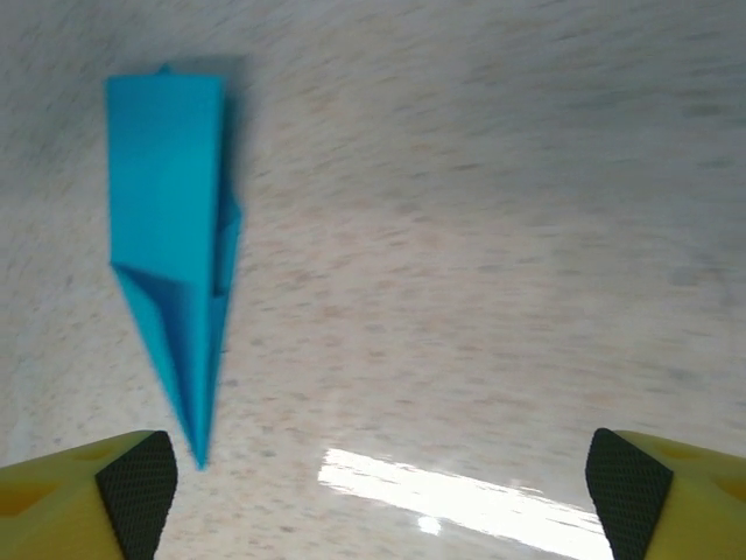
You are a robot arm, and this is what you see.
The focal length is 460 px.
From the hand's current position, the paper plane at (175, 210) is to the left.
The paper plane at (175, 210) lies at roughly 22.1 centimetres from the camera.
